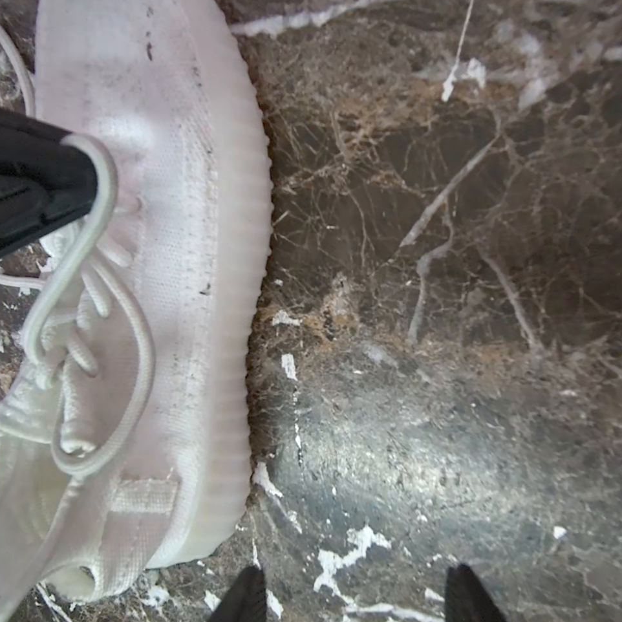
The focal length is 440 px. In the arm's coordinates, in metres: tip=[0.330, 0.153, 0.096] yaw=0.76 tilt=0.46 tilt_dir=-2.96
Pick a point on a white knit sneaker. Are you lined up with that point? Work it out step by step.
White knit sneaker: pixel (112, 493)
Spot straight below the gripper: (433, 432)
Error right in the image ~ -0.105 m
Error up in the image ~ -0.016 m
Image right, in the arm's axes = (cos(yaw), sin(yaw)) = (cos(0.76), sin(0.76)) = (0.725, 0.689)
Image up, in the arm's axes = (-sin(yaw), cos(yaw)) = (-0.689, 0.725)
Move = error right * image right + error up * image up = -0.105 * (0.725, 0.689) + (-0.016) * (-0.689, 0.725) = (-0.065, -0.084) m
Target = tip + move = (0.330, 0.153) + (-0.065, -0.084) = (0.265, 0.069) m
Length of the move = sqrt((-0.065)**2 + (-0.084)**2) = 0.106 m
Lined up (within 0.02 m)? 0.106 >= 0.02, so no
